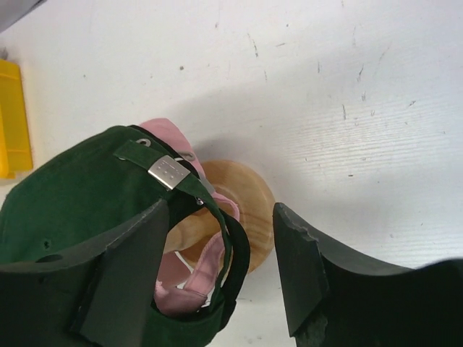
What side-to-side motion aligns the claw with the green hat seen at (103,183) in inches? Number only. Positive means left.
Answer:
2.9
How far does the small metal buckle seen at (166,170) sit from the gripper fingertips in inches? Number only.
Answer:
2.0
Forward gap along the approach axis between gripper tips and the green hat seen at (103,183) in inches? Number only.
Answer:
1.0
